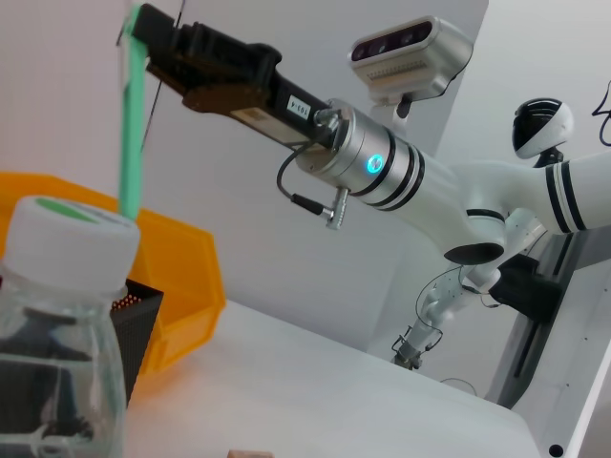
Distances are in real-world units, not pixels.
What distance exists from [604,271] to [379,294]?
1.37 metres

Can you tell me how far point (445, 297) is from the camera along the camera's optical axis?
1969 millimetres

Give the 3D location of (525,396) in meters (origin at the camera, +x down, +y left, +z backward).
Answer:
(0.554, -0.759, -1.969)

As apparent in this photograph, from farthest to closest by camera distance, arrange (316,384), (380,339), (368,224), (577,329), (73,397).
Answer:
(380,339), (577,329), (368,224), (316,384), (73,397)

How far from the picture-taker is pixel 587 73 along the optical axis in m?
2.41

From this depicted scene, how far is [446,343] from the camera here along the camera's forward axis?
2617 millimetres

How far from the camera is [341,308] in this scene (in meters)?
0.82

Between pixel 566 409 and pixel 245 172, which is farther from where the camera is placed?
pixel 566 409

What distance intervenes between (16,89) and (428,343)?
1.71 meters

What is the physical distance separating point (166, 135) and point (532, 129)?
1489 millimetres

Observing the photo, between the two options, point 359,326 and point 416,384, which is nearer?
point 416,384

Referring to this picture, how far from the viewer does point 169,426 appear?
1.378ft

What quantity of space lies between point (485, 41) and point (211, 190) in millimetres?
2010

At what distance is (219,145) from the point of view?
84.7 cm

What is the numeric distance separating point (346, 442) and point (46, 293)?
1.283ft

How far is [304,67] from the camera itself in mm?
813

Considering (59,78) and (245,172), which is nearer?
(59,78)

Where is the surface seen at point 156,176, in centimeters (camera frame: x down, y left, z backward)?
(-8.2, 21.4, -87.3)

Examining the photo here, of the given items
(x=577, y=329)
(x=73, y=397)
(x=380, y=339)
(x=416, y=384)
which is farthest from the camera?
(x=380, y=339)

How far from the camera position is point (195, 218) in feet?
2.83

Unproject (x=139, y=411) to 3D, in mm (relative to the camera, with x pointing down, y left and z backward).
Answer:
(131, 116, -426)

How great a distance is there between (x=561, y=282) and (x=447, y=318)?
0.40 meters

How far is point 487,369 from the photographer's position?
2586mm
